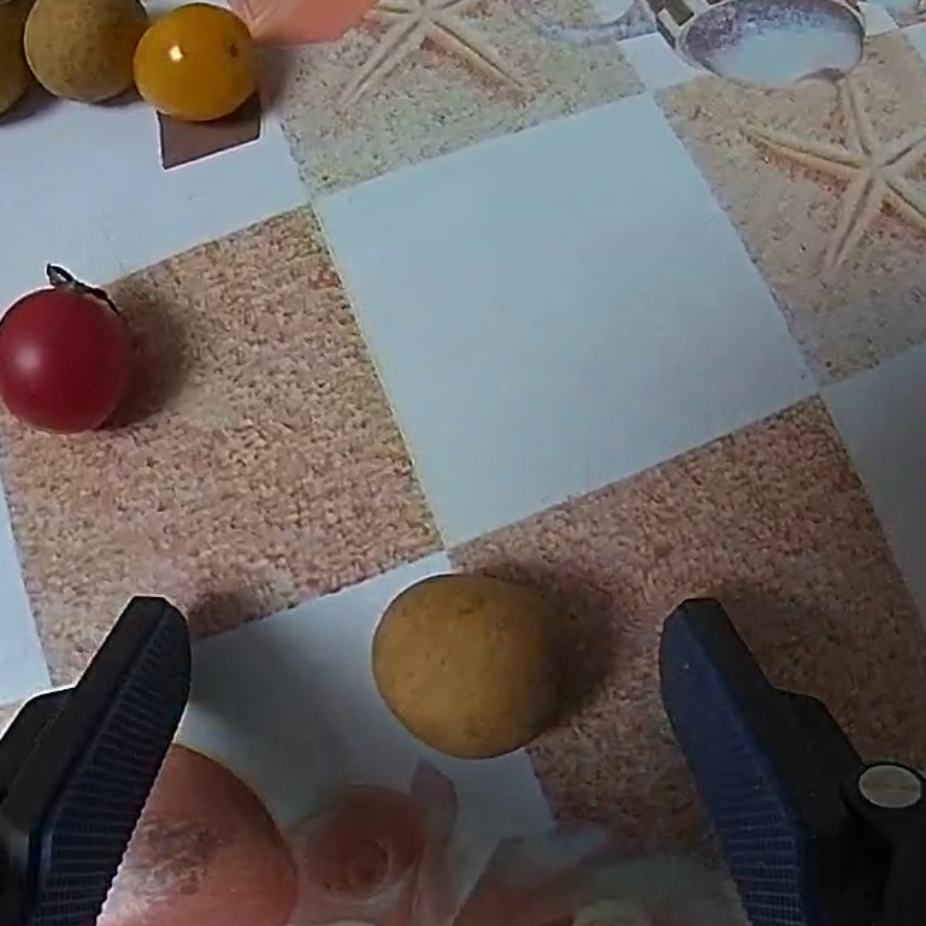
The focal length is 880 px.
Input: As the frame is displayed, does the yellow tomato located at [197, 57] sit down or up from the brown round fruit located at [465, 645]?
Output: up
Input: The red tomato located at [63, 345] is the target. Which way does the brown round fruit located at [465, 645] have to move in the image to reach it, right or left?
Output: left
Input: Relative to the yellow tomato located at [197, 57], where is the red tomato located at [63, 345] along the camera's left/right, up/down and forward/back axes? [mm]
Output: left: 14, down: 51, back: 19
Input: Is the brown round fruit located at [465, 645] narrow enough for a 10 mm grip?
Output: No.
